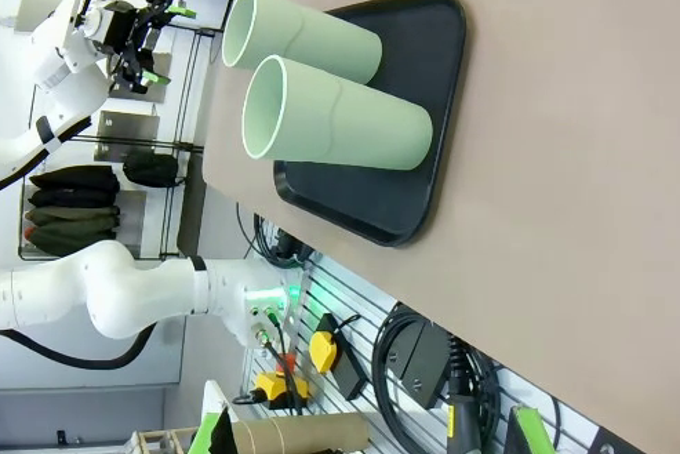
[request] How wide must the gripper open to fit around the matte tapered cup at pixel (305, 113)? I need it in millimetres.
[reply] 72 millimetres
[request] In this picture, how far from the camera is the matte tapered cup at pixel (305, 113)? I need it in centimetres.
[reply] 36.6 centimetres
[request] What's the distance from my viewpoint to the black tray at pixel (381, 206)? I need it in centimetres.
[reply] 52.1 centimetres
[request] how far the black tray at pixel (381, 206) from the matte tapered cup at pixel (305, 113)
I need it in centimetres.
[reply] 17.5 centimetres
